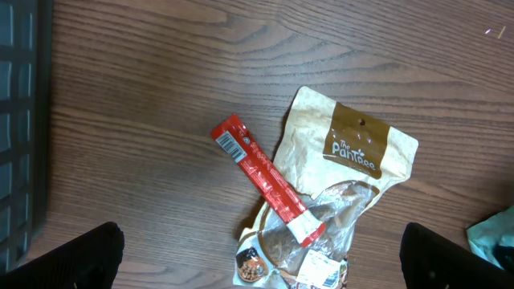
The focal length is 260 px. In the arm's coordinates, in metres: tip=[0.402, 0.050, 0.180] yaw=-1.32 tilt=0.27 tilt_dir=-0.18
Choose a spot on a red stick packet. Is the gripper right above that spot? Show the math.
Red stick packet: at (230, 135)
Spot straight below the gripper: (237, 141)
Error right in the picture ≈ -0.007 m
Error up in the picture ≈ 0.007 m
Picture right, in the arm's axes = (cos(yaw), sin(yaw)) = (cos(-1.32), sin(-1.32)) = (0.248, -0.969)
Picture up, in the arm's axes = (-sin(yaw), cos(yaw)) = (0.969, 0.248)
Move = error right · picture right + error up · picture up = -0.007 · (0.248, -0.969) + 0.007 · (0.969, 0.248) = (0.005, 0.009) m
New position = tip + move = (0.402, 0.050) + (0.005, 0.009) = (0.407, 0.059) m
Distance to move = √(0.005² + 0.009²) = 0.010 m
Lined up (within 0.02 m)? 0.010 < 0.02, so yes
